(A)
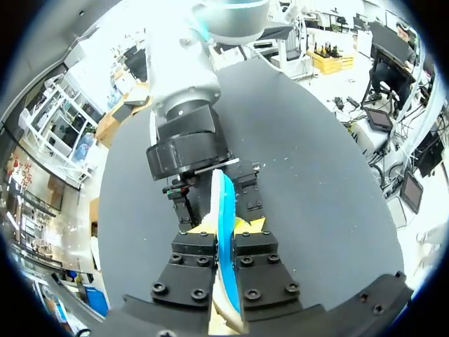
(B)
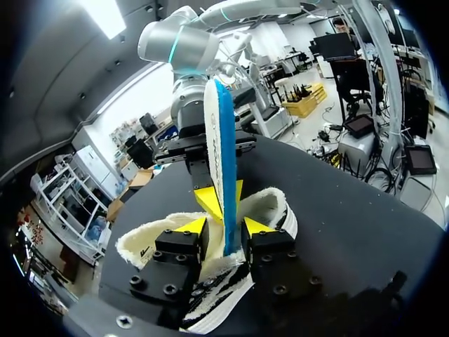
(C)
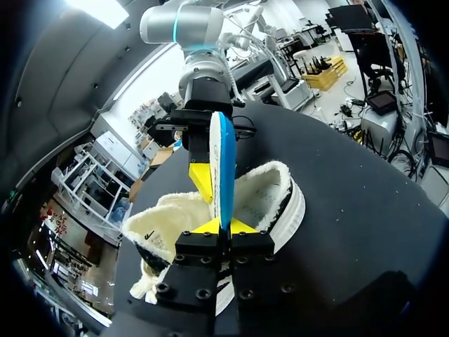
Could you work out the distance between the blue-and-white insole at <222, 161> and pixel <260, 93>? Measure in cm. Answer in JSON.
{"answer_cm": 209.1}
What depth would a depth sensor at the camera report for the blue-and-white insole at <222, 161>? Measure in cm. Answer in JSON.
{"answer_cm": 9.0}
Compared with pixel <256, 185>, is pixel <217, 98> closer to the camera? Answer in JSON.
{"answer": false}
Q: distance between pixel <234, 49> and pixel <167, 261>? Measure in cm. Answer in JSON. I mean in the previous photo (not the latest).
{"answer_cm": 145.8}
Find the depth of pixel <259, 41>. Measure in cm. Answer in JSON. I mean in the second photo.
{"answer_cm": 403.4}
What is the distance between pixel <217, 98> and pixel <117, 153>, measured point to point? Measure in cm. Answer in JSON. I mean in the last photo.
{"answer_cm": 445.6}
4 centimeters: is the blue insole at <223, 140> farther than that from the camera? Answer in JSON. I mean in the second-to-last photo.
{"answer": true}
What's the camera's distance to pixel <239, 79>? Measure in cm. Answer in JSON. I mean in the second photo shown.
{"answer_cm": 178.9}
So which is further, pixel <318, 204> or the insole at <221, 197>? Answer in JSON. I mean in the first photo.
{"answer": "pixel <318, 204>"}
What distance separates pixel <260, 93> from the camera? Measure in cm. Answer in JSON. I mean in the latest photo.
{"answer_cm": 186.3}
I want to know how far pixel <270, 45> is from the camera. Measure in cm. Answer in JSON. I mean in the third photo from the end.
{"answer_cm": 150.0}
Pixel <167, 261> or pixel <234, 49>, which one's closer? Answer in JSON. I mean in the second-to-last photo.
{"answer": "pixel <167, 261>"}
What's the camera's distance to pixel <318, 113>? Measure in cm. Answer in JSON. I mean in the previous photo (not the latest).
{"answer_cm": 176.2}
